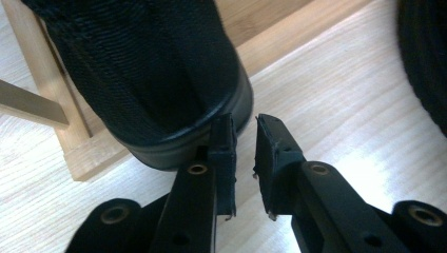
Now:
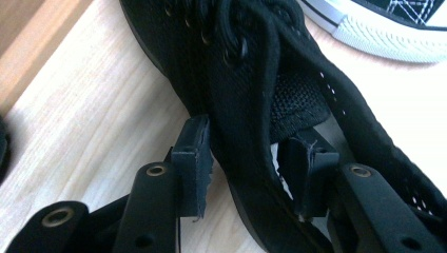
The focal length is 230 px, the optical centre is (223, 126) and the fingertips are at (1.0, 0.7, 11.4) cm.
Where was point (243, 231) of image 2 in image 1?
out of view
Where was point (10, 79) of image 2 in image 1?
[266, 51]
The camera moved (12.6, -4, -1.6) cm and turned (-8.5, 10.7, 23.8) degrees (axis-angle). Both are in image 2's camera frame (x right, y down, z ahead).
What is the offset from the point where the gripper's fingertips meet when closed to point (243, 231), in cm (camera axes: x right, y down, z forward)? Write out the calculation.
Match in image 1: out of view, so can't triangulate
Depth ≈ 16.7 cm
Right of the camera = (x - centre x) · depth / focal length = (243 - 223) · 16.7 / 230 = 1.5 cm
Down from the camera = (y - centre y) · depth / focal length = (231 - 126) · 16.7 / 230 = 7.6 cm
From the fingertips = (right, down, depth) - fingertips = (1.5, 7.6, 16.7) - (1.0, 0.7, 11.4) = (0.5, 6.9, 5.3) cm
Would closing now pinch that exact spot? no
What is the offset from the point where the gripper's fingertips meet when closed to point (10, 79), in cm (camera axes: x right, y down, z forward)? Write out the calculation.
Match in image 1: (266, 51)
Lens distortion: small
Without the rotation = (266, 51) rotated by (8.5, -10.7, -23.8) degrees = (182, 9)
Shift in x = 182 - 10 = 172 px
Pixels from centre = 182 - 223 = -41 px
Depth = (focal length · move right - pixels from centre · move ahead) / shift = (230 · 12.6 - (-41) · (-1.6)) / 172 = (2898 - 65.6) / 172 = 2832.4 / 172 = 16.5 cm
Right of the camera ≈ -15.5 cm
Down from the camera ≈ -3.4 cm
From the fingertips = (right, down, depth) - fingertips = (-15.5, -3.4, 16.5) - (1.0, 0.7, 11.4) = (-16.5, -4.1, 5.1) cm
Would closing now pinch that exact spot? no
